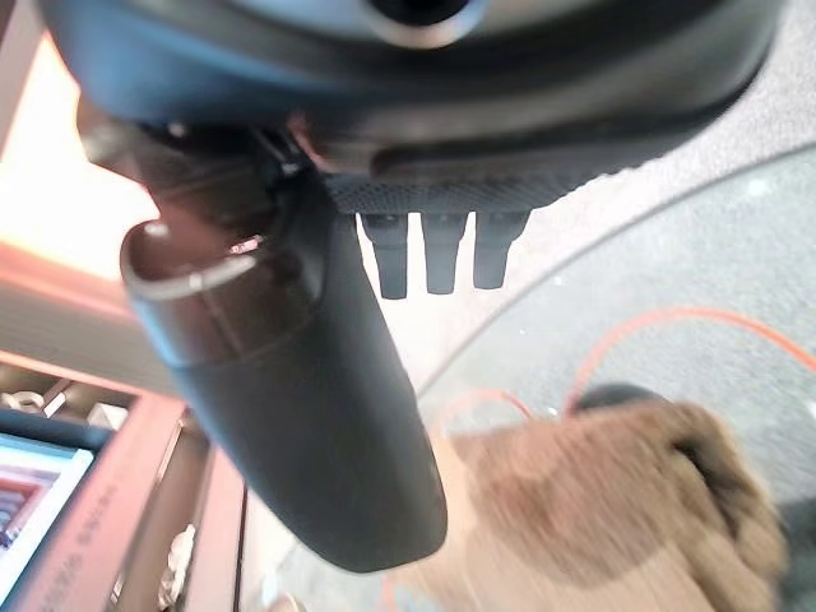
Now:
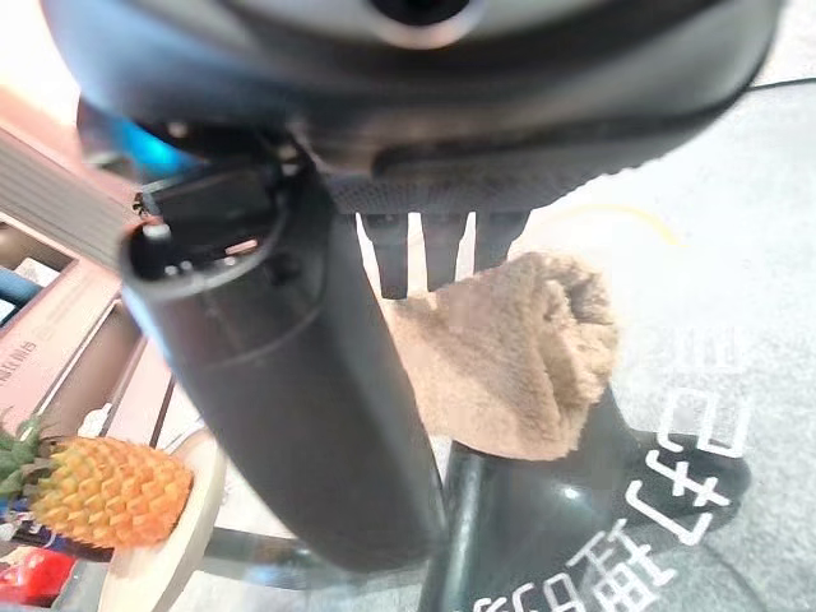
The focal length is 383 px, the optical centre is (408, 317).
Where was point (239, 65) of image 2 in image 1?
on the gripper
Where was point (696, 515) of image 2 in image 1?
out of view
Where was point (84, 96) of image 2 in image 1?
on the gripper
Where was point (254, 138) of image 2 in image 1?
on the gripper
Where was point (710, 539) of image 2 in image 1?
out of view
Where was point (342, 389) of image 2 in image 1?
on the gripper
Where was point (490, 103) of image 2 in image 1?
on the gripper
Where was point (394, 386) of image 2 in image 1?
on the gripper
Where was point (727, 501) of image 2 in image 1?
out of view
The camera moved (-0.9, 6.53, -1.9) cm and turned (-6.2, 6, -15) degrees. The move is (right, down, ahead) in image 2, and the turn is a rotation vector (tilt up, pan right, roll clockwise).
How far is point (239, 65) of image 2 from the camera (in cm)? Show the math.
Match in image 1: it moves with the camera, so can't triangulate
Depth ≈ 4.1 cm
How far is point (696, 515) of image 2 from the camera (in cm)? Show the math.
Match in image 1: out of view, so can't triangulate
Depth ≈ 13.1 cm
